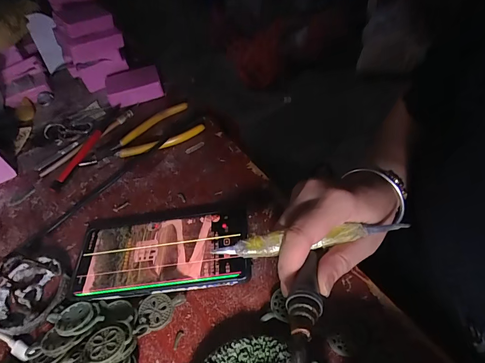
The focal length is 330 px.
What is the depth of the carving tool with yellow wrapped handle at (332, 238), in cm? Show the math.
Opposite edges: (212, 254), (396, 223)
Physical size across the line of sight: about 14.3 cm
Size in pixels = sqrt((396 - 212)^2 + (254 - 223)^2) = 187 px
Distance from the camera = focal length * physical size / size in pixels = 330 * 14.3 / 187 = 25.2 cm
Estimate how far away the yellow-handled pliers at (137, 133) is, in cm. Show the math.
Opposite edges: (79, 166), (204, 125)
Physical size across the line of sight: about 16.7 cm
Size in pixels = sqrt((204 - 79)^2 + (166 - 125)^2) = 132 px
Distance from the camera = focal length * physical size / size in pixels = 330 * 16.7 / 132 = 41.8 cm
